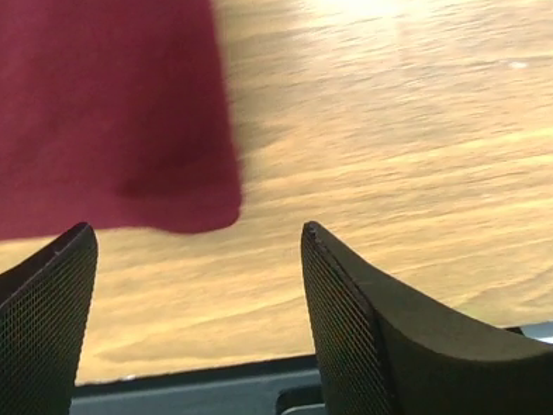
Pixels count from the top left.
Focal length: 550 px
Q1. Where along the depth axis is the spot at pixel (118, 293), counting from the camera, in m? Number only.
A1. 0.204

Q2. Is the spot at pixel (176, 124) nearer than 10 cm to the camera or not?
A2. No.

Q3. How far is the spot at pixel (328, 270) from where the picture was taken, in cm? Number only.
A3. 11.5

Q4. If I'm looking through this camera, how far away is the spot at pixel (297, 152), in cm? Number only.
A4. 17.4

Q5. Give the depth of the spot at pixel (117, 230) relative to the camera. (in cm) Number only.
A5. 18.4

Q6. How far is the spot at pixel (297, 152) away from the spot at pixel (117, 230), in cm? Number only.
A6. 6.6

